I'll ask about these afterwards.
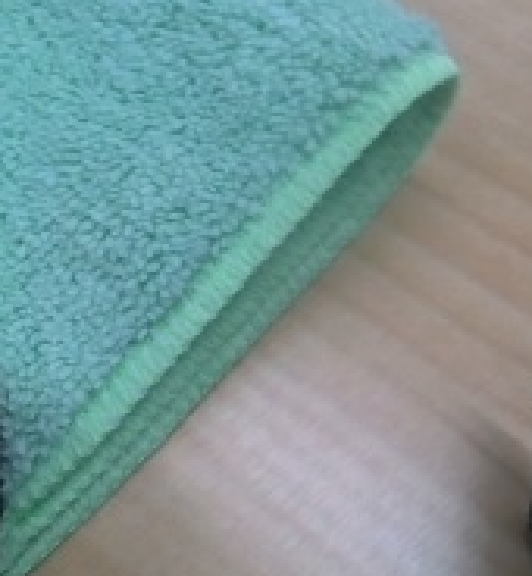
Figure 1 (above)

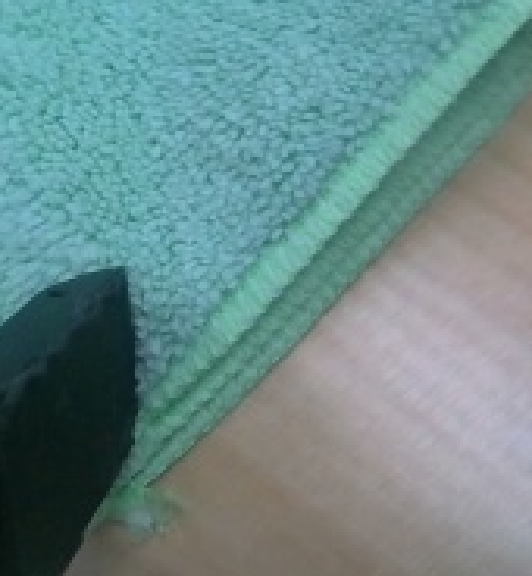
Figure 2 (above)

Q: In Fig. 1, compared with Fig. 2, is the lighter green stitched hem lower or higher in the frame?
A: Lower
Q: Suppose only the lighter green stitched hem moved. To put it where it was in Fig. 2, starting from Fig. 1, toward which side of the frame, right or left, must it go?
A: Right
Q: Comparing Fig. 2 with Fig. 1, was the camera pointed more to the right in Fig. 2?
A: No
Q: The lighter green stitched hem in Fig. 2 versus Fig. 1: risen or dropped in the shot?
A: Risen
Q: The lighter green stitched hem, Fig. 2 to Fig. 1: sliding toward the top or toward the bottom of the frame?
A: Toward the bottom
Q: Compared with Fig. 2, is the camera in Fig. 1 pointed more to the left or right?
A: Right
